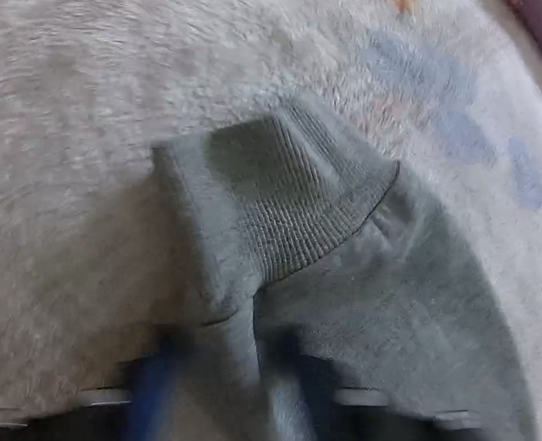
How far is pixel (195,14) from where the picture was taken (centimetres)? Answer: Approximately 12.2 cm
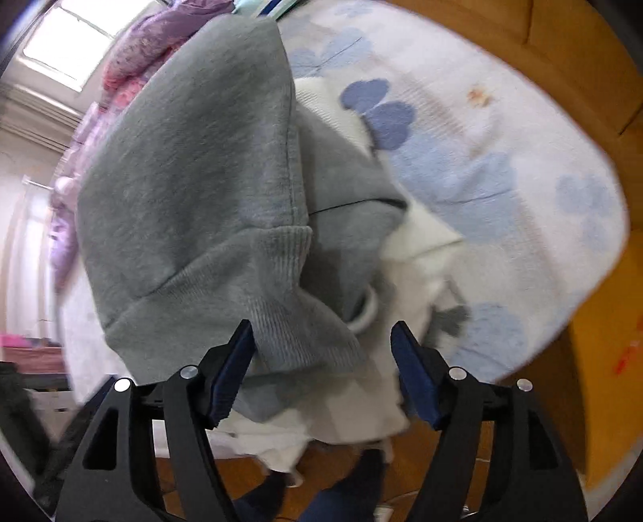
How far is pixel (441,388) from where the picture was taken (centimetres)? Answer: Approximately 6.9 cm
